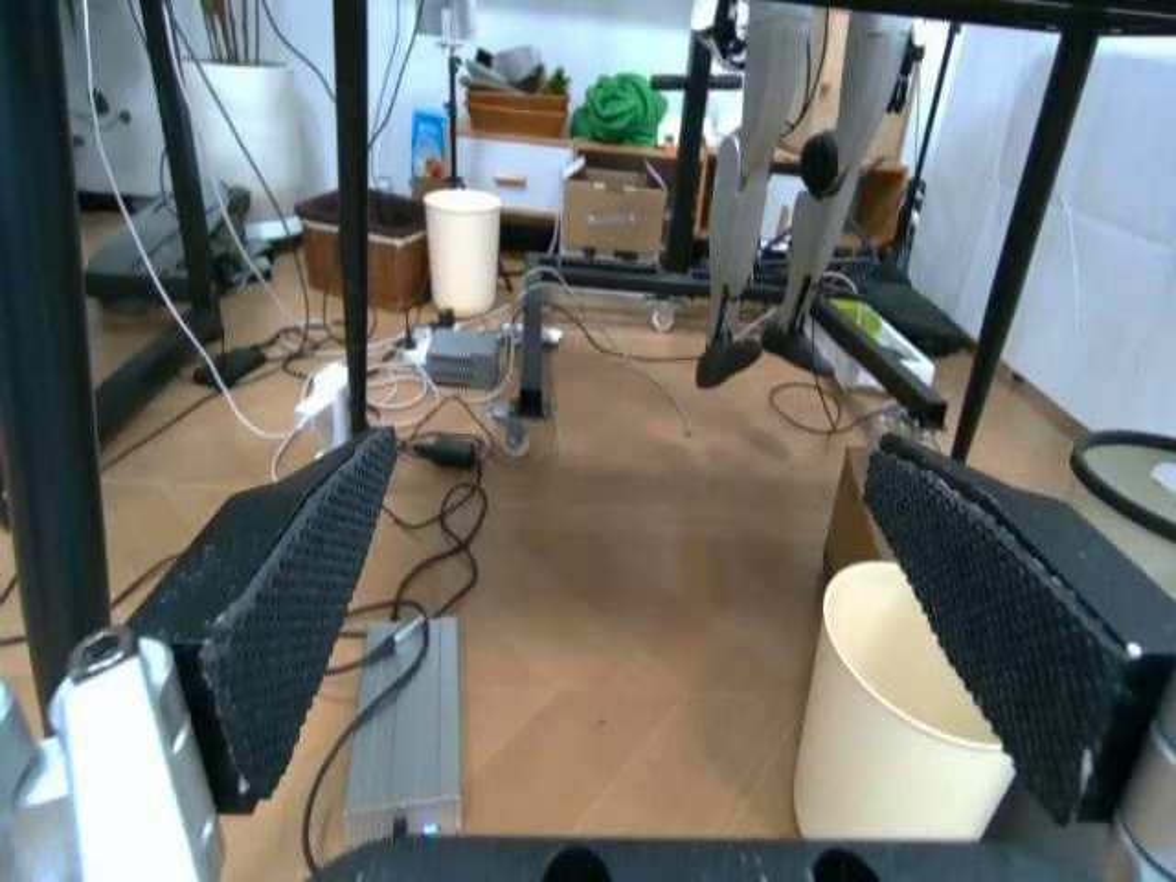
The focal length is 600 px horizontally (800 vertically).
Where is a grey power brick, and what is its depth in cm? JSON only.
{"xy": [408, 734], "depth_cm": 77.9}
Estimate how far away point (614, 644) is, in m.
0.986
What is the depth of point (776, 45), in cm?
150.5
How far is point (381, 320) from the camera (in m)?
1.910
